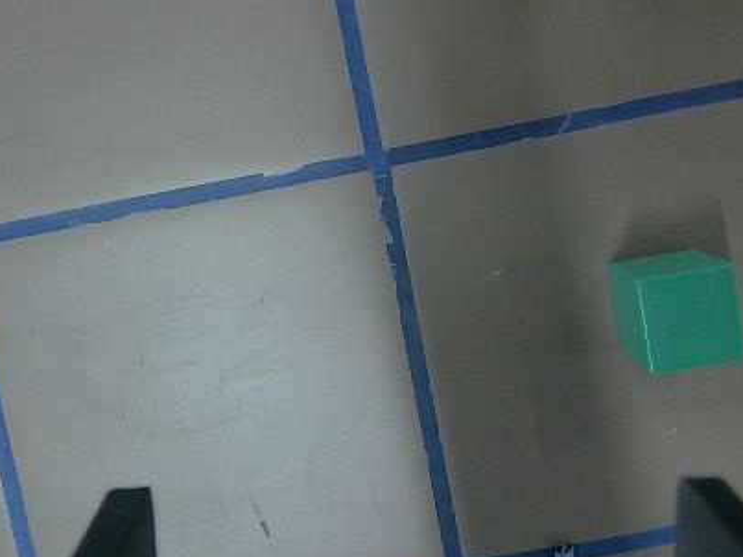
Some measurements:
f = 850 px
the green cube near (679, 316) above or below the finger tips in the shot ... Above
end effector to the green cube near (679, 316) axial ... 26.2cm
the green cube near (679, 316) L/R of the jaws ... Right
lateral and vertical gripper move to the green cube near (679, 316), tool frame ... 15.2cm right and 3.2cm down
